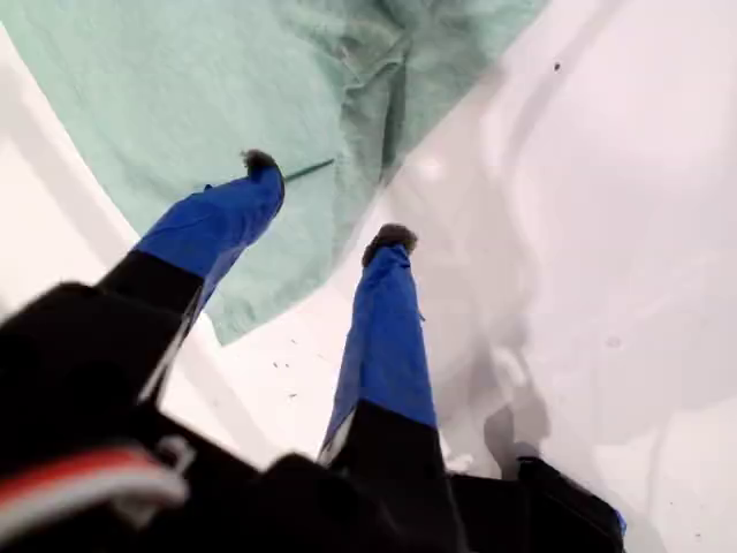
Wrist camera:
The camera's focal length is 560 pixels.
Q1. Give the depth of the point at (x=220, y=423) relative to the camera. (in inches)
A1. 15.8 inches

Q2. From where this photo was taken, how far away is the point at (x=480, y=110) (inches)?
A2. 9.3 inches

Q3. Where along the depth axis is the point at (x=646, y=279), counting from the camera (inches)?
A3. 9.6 inches

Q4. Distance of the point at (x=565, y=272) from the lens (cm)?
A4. 25.7 centimeters

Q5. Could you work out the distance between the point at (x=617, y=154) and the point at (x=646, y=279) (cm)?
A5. 5.8 centimeters

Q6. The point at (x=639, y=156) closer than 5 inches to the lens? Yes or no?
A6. No

